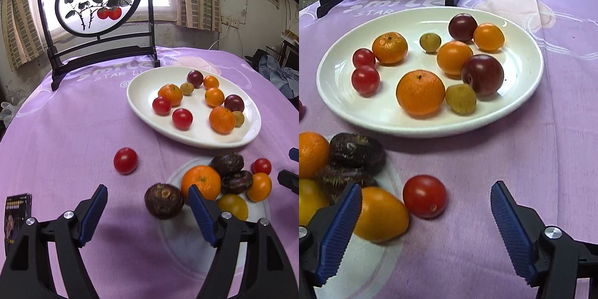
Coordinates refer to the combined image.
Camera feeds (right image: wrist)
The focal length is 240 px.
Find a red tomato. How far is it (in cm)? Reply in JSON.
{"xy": [425, 195], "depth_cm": 14.8}
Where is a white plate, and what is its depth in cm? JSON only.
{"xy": [333, 77], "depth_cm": 25.7}
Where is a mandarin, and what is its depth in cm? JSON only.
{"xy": [307, 154], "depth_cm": 17.3}
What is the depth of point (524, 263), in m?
0.068
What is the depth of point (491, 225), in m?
0.150
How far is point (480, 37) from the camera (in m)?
0.279
